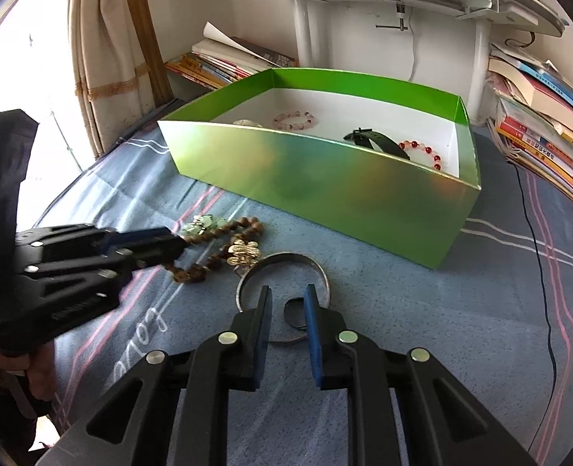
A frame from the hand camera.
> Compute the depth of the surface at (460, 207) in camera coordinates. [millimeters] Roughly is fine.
98 millimeters
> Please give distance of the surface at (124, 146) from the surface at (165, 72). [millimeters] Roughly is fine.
206 millimeters
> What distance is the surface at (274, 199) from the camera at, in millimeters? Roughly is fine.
188 millimeters
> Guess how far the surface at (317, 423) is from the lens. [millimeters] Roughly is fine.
93 millimeters
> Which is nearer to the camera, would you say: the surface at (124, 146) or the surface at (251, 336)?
the surface at (251, 336)
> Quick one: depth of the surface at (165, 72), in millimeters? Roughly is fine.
405 millimeters
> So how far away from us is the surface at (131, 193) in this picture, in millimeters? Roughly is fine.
247 millimeters
